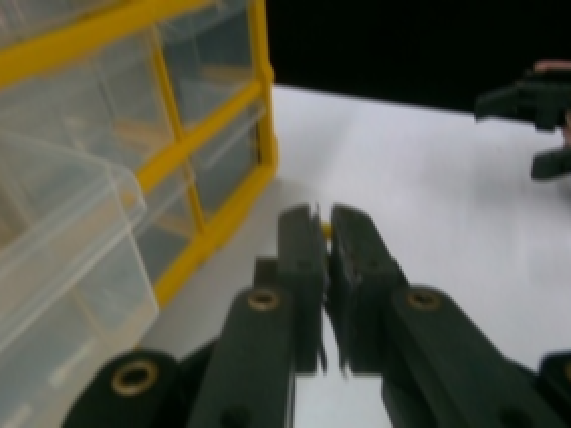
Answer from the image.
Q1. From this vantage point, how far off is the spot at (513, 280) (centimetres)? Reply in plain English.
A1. Around 32.9 cm.

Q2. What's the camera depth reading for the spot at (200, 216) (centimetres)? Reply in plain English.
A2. About 33.1 cm.

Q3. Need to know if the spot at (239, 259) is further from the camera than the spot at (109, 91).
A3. yes

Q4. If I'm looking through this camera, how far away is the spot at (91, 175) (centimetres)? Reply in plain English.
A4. Looks like 12.9 cm.

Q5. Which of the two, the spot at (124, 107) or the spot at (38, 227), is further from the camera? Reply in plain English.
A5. The spot at (124, 107) is the more distant one.

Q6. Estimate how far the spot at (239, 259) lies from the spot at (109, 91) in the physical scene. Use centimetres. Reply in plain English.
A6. It comes to 18.5 cm.

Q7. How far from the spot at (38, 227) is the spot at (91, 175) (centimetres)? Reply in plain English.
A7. Straight line: 3.3 cm.

